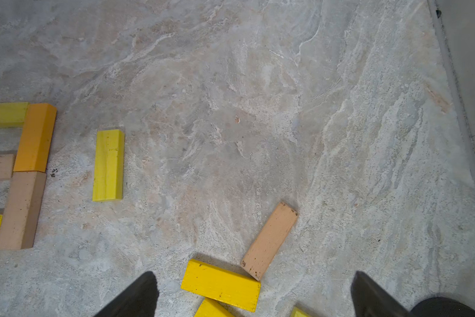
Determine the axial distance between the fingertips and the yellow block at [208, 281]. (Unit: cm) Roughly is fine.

9 cm.

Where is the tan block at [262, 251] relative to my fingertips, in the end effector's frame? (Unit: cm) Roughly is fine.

1 cm to the right / 11 cm down / 12 cm forward.

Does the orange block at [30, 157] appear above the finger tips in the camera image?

Yes.

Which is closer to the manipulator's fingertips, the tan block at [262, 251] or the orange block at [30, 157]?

The tan block.

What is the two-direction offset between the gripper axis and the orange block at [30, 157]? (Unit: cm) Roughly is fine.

30 cm to the left / 2 cm down.

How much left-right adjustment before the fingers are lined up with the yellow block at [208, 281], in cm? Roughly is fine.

5 cm to the left.

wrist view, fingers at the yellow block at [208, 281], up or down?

Down.

